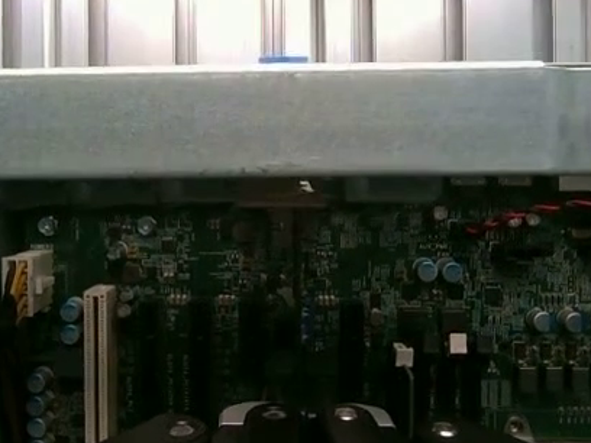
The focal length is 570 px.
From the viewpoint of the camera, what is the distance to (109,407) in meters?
0.229

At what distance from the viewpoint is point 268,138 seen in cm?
8.4

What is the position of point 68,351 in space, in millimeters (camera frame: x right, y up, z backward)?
(-94, -53, -233)

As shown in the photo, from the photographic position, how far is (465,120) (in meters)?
0.085

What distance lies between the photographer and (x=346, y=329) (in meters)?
0.234

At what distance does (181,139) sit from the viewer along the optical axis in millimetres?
84

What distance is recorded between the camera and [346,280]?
23.8 centimetres

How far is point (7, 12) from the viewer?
0.242m

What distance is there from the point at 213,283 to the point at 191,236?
2.1cm

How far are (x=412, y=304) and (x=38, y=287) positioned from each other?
0.148 meters

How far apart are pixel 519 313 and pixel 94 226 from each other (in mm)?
178

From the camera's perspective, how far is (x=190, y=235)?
23.5 cm

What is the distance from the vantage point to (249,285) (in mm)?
237

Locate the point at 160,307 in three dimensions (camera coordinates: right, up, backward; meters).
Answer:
(-0.056, -0.035, -0.235)

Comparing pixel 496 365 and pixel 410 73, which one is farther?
pixel 496 365

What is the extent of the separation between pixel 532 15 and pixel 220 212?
162 mm

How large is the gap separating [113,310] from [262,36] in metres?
0.133

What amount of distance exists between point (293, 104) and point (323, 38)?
0.176 m

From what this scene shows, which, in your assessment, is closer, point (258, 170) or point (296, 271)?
point (258, 170)

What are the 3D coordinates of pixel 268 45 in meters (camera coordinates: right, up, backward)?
(-0.012, 0.078, -0.247)

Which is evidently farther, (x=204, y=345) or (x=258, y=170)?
(x=204, y=345)
